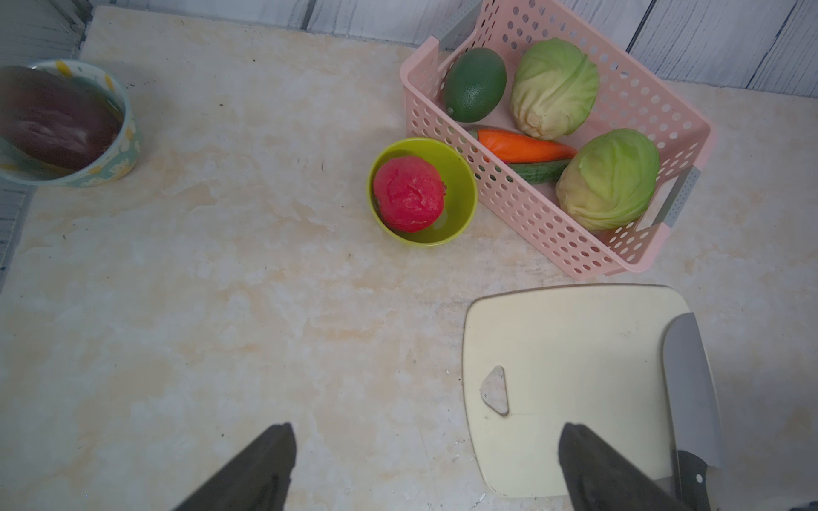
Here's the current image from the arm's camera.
Q1. how far left-right is the green bowl located at (450,164) relative to the hand
[cm]
A1. right 3.4 cm

Q2. lateral delta fingertips to the knife located at (688,380)
[cm]
A2. right 30.5 cm

Q3. What move in the plane normal to the approach direction makes the tool tip face the red tomato-like ball located at (407,185) head-on, in cm?
A3. left 0.9 cm, then up 3.4 cm

